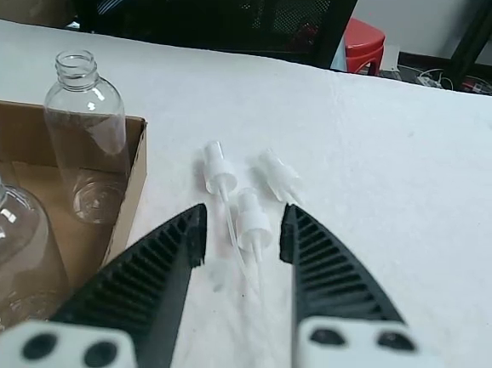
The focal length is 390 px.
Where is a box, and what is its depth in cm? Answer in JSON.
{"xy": [88, 245], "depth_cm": 24.7}
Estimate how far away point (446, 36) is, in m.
1.951
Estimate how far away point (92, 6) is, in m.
0.576
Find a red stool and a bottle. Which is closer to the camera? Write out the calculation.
Red stool: pixel (364, 40), depth: about 97.8 cm
Bottle: pixel (84, 113), depth: about 19.9 cm
Compare the depths: 19.9 < 97.8
Answer: bottle
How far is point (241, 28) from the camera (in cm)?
56.8
